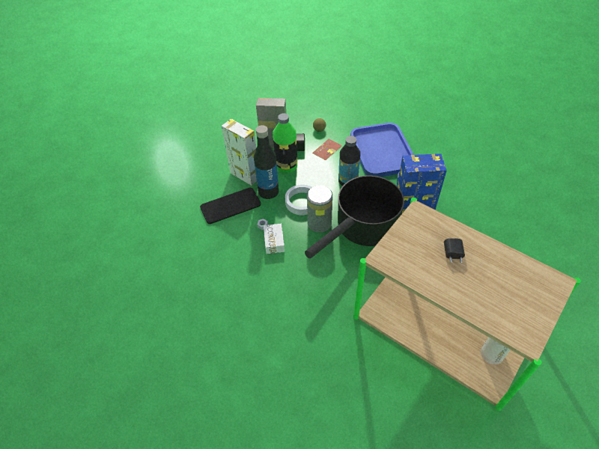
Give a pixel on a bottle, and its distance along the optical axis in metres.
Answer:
[349,161], 1.336 metres

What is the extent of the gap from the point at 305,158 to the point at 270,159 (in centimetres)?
23.3

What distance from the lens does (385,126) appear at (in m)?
1.568

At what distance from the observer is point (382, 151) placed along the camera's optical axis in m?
1.504

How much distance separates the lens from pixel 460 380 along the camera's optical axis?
103.4 cm

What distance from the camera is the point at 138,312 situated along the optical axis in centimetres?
117.2

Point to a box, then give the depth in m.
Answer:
(421, 179), 1.232 m

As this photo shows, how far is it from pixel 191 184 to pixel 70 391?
0.643 m

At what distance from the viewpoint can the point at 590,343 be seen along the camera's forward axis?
1.091 m

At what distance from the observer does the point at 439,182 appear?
1245 mm

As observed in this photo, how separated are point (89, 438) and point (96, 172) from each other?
0.796 metres

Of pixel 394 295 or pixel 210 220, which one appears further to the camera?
pixel 210 220

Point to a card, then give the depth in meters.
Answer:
(326, 149), 1.521 meters

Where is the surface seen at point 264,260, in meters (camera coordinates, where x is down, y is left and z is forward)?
(0.094, 0.090, 1.258)

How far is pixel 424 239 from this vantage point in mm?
998

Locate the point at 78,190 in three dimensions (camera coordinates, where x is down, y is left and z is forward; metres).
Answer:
(-0.101, 0.652, 1.438)

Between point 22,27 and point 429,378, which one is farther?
point 22,27

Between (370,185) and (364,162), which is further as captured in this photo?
(364,162)

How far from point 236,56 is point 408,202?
97.8cm

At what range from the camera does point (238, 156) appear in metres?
1.369
